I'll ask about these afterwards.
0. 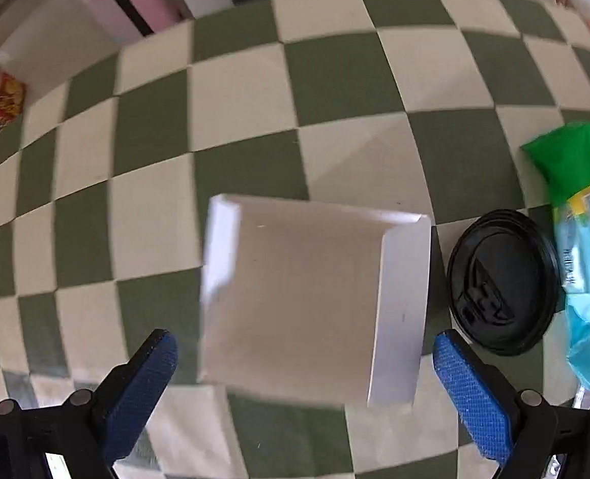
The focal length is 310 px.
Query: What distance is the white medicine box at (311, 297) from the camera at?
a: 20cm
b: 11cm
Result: b
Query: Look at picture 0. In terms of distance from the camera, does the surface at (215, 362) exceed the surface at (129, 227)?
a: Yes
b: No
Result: b
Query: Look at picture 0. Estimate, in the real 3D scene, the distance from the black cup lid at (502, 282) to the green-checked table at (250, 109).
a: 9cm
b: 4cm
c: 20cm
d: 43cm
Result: c
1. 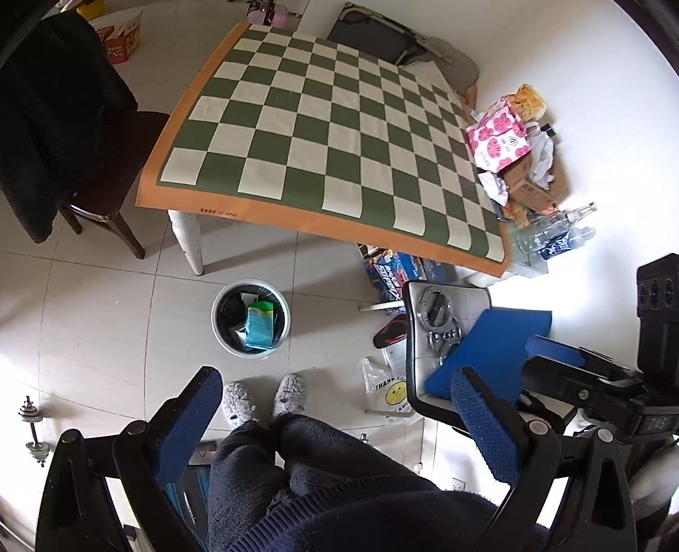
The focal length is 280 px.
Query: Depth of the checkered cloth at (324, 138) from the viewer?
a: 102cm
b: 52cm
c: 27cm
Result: b
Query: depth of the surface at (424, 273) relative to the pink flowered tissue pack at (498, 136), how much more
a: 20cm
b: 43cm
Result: b
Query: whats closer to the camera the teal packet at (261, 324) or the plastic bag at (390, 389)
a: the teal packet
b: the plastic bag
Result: a
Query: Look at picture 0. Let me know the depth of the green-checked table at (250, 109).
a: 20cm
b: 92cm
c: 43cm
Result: a
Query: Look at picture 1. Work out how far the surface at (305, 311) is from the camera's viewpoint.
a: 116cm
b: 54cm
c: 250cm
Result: a
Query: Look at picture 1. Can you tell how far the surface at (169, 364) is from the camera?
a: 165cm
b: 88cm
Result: b
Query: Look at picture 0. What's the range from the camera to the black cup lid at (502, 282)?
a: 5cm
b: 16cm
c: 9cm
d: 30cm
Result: b
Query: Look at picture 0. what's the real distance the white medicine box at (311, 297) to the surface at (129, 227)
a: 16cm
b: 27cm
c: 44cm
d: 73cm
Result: a
